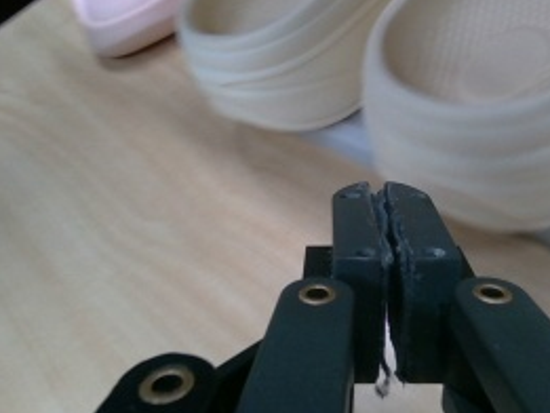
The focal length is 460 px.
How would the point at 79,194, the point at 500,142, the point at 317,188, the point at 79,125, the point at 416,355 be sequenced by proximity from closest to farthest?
1. the point at 416,355
2. the point at 500,142
3. the point at 317,188
4. the point at 79,194
5. the point at 79,125

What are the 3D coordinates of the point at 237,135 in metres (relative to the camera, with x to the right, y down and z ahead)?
(-0.018, -0.036, 0.236)

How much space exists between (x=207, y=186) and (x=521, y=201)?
0.143 metres

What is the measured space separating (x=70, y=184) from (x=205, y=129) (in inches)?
3.15

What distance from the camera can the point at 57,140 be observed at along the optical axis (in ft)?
0.964

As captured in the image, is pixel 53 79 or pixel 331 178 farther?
pixel 53 79

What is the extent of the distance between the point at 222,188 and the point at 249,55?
7.1 cm

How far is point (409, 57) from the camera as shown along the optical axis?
0.146 meters

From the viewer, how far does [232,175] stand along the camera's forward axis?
0.221 metres

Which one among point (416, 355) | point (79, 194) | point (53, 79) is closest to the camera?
point (416, 355)

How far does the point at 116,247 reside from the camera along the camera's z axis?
8.81 inches

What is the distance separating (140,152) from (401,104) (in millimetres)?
172

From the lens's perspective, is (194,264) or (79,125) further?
(79,125)

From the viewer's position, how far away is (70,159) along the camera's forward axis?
27.8 cm

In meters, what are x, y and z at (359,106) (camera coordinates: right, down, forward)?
(0.036, -0.043, 0.192)

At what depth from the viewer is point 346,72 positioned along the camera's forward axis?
17.8 centimetres

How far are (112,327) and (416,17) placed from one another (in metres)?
0.168

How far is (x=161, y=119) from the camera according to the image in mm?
267

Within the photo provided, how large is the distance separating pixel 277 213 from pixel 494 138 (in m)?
0.105

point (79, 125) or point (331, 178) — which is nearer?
point (331, 178)

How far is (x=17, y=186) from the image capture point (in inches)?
11.04

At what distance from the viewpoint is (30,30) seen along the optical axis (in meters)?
0.399

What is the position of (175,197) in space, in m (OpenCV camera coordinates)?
(-0.046, -0.005, 0.228)
